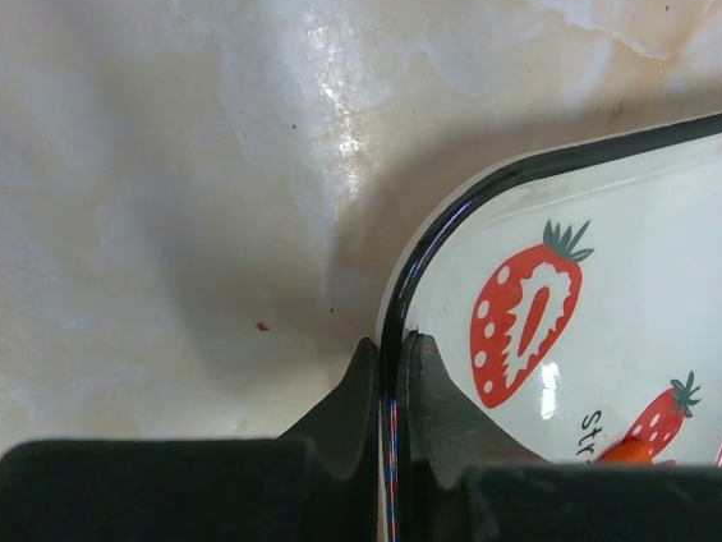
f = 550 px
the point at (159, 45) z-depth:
10.5 centimeters
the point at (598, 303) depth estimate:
19.4 centimeters
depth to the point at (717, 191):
19.9 centimeters
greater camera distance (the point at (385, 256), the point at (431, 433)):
The point at (385, 256)
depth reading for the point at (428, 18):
12.5 centimeters
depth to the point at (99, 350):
12.4 centimeters
